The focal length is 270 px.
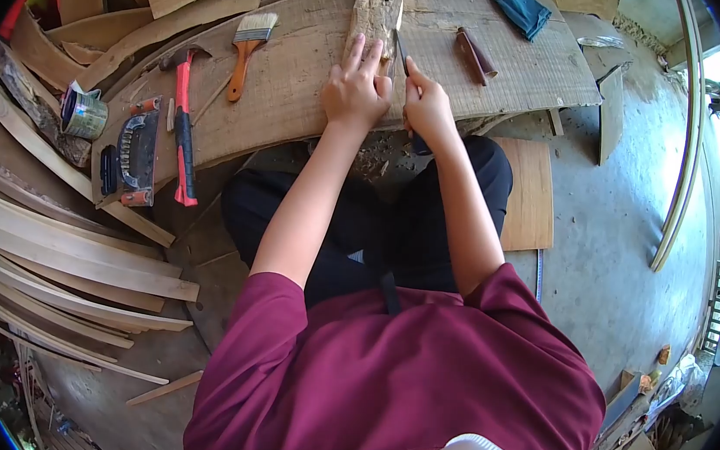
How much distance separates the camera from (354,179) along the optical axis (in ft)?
2.27

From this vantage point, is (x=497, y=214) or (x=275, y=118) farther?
(x=497, y=214)

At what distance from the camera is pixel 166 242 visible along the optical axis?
0.69 meters

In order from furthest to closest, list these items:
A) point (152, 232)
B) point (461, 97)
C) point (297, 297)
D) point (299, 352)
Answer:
point (152, 232)
point (461, 97)
point (297, 297)
point (299, 352)

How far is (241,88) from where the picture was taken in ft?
1.25

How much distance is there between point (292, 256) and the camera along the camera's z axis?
0.32 m

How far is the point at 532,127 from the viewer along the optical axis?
2.266 ft

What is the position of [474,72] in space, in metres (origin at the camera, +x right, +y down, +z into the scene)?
(0.198, -0.263, 0.375)

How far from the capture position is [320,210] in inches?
13.47

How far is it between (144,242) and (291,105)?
64.3 cm

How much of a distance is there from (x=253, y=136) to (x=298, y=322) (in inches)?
11.75

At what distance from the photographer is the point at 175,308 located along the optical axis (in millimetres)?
708

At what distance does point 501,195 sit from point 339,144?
33.1 cm

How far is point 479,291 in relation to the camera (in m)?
0.33

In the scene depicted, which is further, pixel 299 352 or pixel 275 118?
pixel 275 118

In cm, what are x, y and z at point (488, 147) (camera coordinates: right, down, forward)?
(25.6, -15.4, 47.0)

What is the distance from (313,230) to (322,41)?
1.071ft

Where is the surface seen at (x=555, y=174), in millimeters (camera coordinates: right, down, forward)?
(640, -164, 692)

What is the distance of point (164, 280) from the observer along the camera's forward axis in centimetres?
60.9

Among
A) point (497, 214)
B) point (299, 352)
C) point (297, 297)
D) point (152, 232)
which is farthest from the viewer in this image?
point (152, 232)

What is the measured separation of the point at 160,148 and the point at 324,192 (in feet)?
1.19

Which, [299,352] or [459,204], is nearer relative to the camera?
[299,352]

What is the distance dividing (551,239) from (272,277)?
2.590 feet
